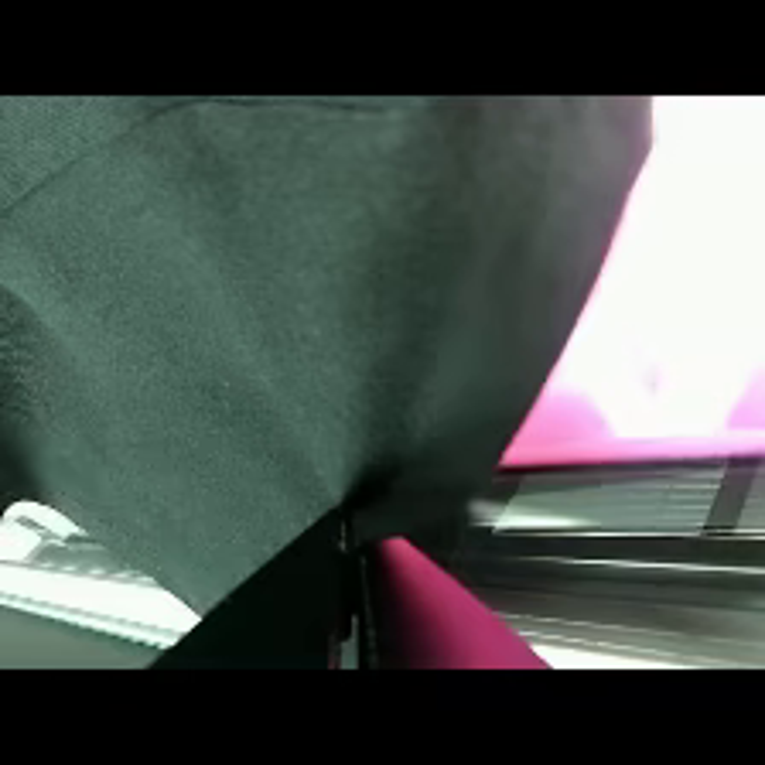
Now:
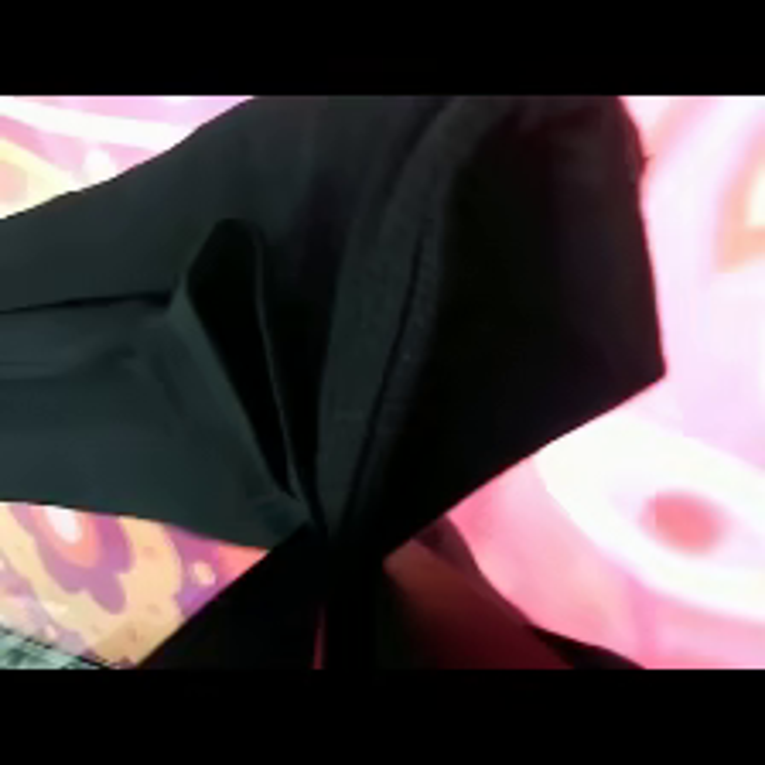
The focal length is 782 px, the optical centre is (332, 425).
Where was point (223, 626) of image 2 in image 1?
on the gripper
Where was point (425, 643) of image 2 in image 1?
on the gripper
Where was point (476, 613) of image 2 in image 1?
on the gripper
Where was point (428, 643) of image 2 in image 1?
on the gripper
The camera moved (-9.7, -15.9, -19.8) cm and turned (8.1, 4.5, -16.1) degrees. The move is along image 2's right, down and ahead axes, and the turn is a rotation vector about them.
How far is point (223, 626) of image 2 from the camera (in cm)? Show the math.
Same point in image 1: it moves with the camera, so can't triangulate
Estimated depth ≈ 11.0 cm
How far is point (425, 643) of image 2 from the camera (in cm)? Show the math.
Same point in image 1: it moves with the camera, so can't triangulate
Estimated depth ≈ 10.6 cm
